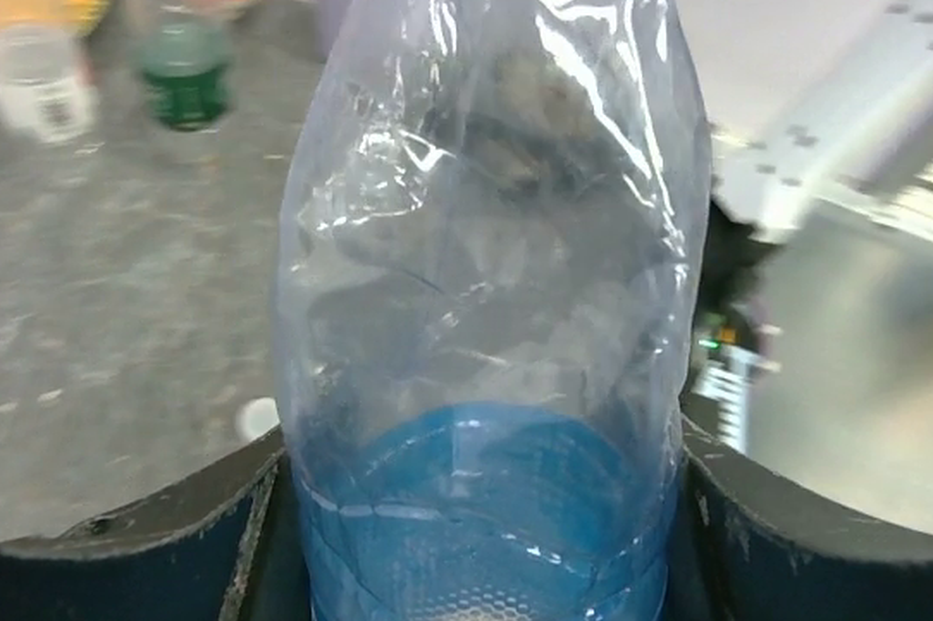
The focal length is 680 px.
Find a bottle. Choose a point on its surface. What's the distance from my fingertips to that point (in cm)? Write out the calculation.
Where the fingertips would meet: at (486, 391), depth ≈ 14.9 cm
Bottle: at (183, 124), depth ≈ 52.2 cm
Ahead = object depth - fingertip depth = 52.2 - 14.9 = 37.3 cm
Right of the fingertips ≈ -24.1 cm
Down from the fingertips ≈ -16.1 cm
Distance = √(ahead² + right² + down²) = √(37.3² + (-24.1)² + (-16.1)²) = 47.2 cm
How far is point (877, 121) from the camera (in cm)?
40.7
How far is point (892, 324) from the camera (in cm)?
67.7
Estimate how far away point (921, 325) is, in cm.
68.7
